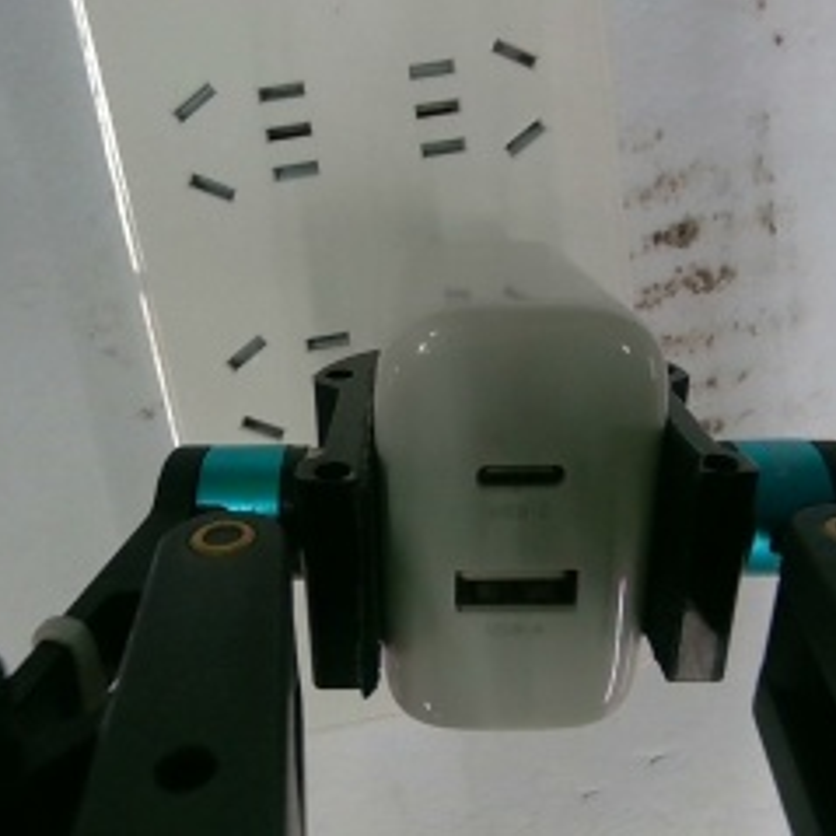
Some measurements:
- the charger near (x=515, y=522) est. width: 1.3 inches
- depth at the charger near (x=515, y=522): 3.6 inches
